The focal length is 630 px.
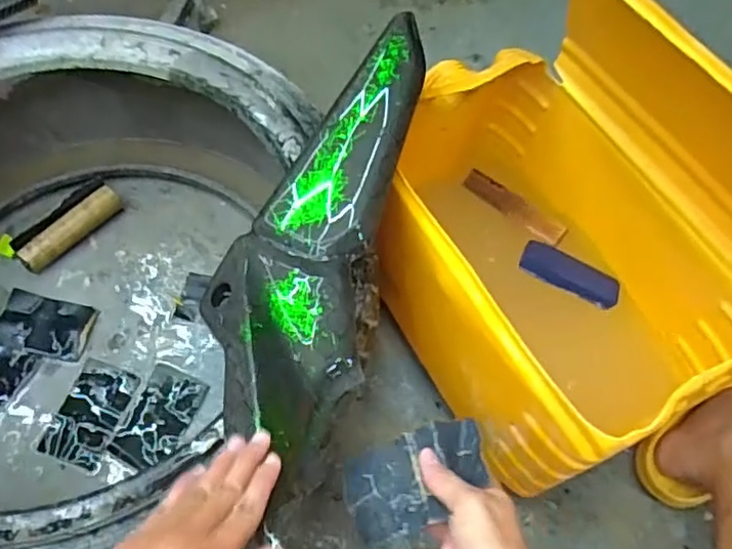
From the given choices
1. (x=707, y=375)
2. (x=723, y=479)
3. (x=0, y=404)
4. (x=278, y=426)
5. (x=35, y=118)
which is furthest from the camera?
(x=35, y=118)

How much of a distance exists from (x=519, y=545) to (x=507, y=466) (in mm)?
251

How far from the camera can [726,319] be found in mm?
617

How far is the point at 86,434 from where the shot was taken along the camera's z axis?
2.231ft

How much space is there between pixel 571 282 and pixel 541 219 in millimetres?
82

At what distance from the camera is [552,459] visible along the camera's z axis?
0.547 metres

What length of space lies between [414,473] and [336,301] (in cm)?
14.7

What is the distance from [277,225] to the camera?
54.3cm

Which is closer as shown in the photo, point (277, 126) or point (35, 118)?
point (277, 126)

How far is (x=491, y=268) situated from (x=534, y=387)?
0.769 feet

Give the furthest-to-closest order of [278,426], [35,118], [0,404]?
1. [35,118]
2. [0,404]
3. [278,426]

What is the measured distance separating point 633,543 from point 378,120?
511 millimetres

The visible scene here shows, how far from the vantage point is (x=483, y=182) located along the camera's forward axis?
76.1 cm

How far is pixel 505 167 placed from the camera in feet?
2.637

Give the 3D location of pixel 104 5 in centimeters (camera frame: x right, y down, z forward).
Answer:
(-43.5, -44.8, 101.6)

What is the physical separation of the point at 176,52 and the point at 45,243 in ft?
0.973

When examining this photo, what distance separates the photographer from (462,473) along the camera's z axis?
0.439m

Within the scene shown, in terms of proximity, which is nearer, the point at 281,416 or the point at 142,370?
the point at 281,416

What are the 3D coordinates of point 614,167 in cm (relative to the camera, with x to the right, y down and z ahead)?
(25.8, -11.2, 67.7)

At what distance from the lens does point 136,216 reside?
0.814 meters

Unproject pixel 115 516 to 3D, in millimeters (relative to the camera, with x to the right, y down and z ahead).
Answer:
(-180, 173, 436)

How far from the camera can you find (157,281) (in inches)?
30.37

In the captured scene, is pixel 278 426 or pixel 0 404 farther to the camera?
pixel 0 404
